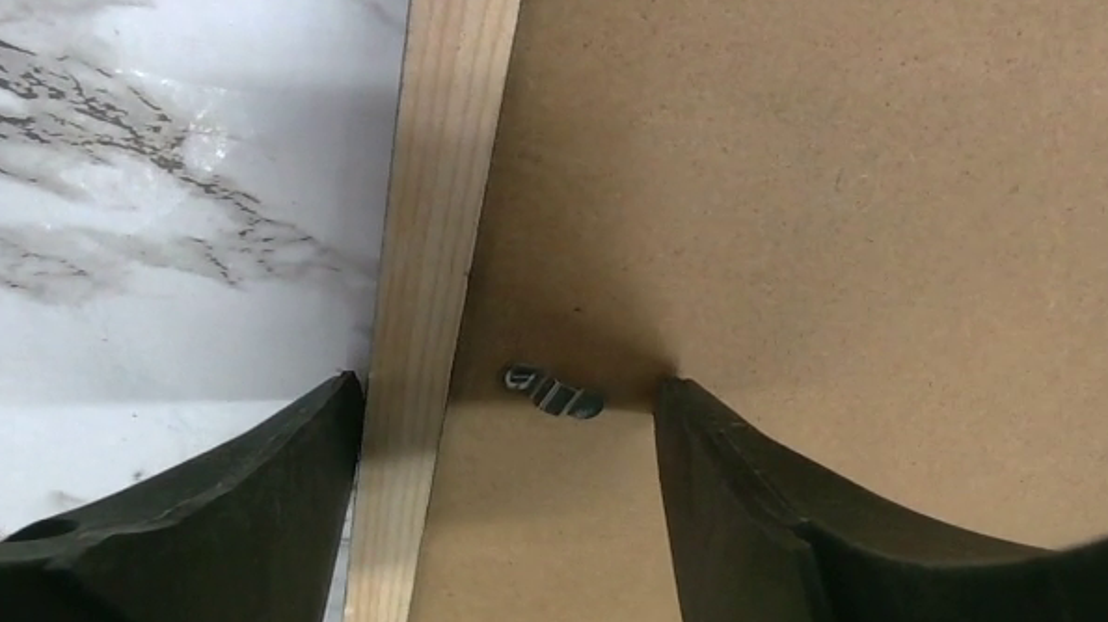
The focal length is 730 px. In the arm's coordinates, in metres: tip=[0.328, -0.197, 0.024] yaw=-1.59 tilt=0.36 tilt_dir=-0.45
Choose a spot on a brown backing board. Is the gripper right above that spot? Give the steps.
Brown backing board: at (814, 166)
Going straight down, the gripper lands at: (511, 386)
Gap right in the picture ≈ 0.058 m
Gap up in the picture ≈ 0.045 m
Picture right, in the arm's axes = (cos(yaw), sin(yaw)) = (cos(-1.59), sin(-1.59)) = (-0.019, -1.000)
Picture up, in the arm's axes = (-sin(yaw), cos(yaw)) = (1.000, -0.019)
Move = gap right * picture right + gap up * picture up = 0.058 * (-0.019, -1.000) + 0.045 * (1.000, -0.019) = (0.044, -0.059) m
Target = tip + move = (0.328, -0.197) + (0.044, -0.059) = (0.372, -0.256) m
Length of the move = sqrt(0.044^2 + (-0.059)^2) = 0.074 m
Lined up (within 0.02 m)? 0.074 >= 0.02, so no
